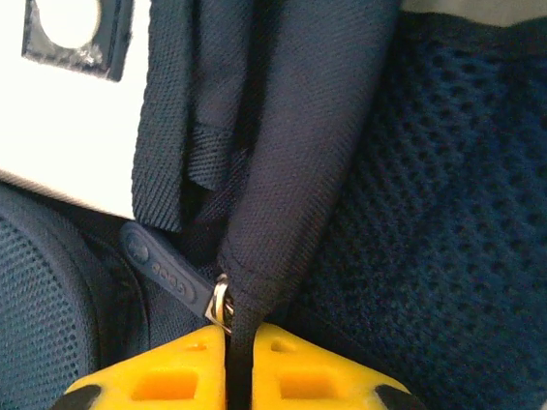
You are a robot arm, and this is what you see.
In the tool frame, what is the left/right and up/down move toward the zipper at (147, 249) (centimetres)? Answer: 2.5 to the left, 1.7 up
How far is it, along the gripper's heading, from the fingertips to the zipper at (147, 249) (centimetres)? Number only. Answer: 1.4
